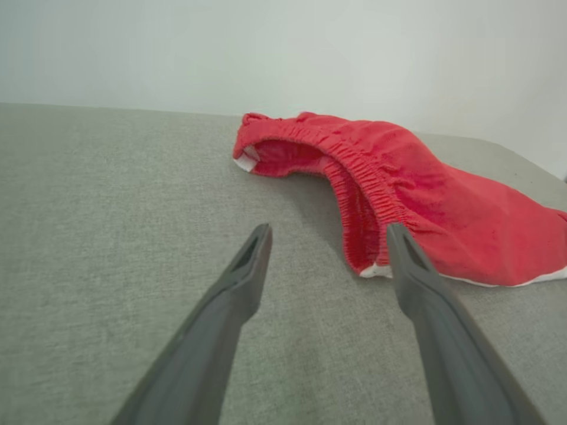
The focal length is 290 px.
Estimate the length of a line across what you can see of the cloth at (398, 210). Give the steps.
Real span ~ 26.6 cm
Opposite edges: (239, 128), (535, 281)
Span in the image = sqrt((535 - 239)**2 + (281 - 128)**2) = 333 px
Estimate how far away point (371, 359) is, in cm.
15.3
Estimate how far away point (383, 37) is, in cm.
56.6
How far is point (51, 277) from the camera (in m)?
0.14
